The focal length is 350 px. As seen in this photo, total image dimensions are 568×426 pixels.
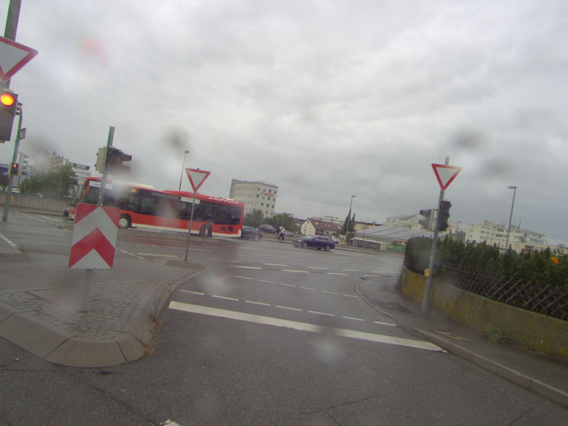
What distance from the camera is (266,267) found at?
593 inches

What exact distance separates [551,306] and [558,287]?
1.26 feet

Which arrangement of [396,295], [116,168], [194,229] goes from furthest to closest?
[194,229]
[396,295]
[116,168]

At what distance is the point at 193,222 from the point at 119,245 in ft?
72.2

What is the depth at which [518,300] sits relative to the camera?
730 cm

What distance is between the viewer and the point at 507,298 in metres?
7.72

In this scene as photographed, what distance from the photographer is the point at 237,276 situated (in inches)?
423

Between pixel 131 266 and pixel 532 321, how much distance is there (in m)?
9.23

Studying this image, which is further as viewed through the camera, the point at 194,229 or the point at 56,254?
the point at 194,229

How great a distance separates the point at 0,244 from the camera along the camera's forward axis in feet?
31.5

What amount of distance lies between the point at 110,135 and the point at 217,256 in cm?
889

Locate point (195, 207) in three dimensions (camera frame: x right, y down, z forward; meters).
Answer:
(-7.25, -0.46, 28.67)

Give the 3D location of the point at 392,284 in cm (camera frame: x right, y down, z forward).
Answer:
(510, 326, 1644)

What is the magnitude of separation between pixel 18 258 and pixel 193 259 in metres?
6.35

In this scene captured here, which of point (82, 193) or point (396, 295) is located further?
point (82, 193)

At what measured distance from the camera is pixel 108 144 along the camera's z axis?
8246mm

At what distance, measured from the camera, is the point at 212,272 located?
35.7 feet

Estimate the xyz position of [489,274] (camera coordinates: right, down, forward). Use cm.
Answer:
(473, 138, 808)

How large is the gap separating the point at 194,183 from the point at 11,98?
5570mm

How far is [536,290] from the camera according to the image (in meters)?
6.95

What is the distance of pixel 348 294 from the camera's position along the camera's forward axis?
11.5 meters

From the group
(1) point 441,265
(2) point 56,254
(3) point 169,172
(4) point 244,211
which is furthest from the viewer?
(4) point 244,211
